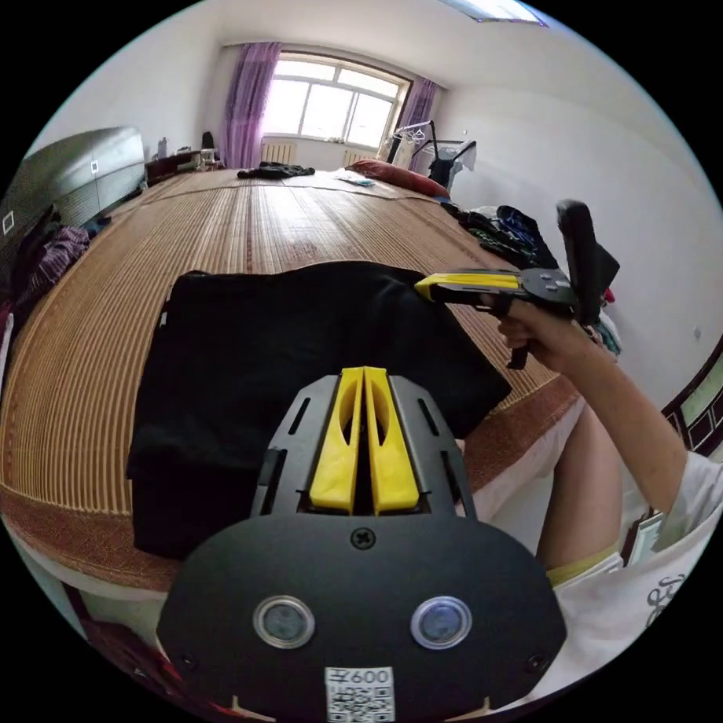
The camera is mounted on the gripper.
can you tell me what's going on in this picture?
someone is using handheld grippers with yellow tips to handle a black garment laid out on a big bed in a bright bedroom.

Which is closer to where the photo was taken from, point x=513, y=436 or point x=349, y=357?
Point x=349, y=357

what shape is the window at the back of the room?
roughly rectangular

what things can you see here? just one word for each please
bed, mat, clothes, gripper, curtains, window, hand, headboard, hangers

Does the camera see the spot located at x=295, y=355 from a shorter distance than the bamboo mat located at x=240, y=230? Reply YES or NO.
YES

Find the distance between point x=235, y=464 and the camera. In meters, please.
0.156 m

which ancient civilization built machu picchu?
the inca built machu picchu in the 15th century.

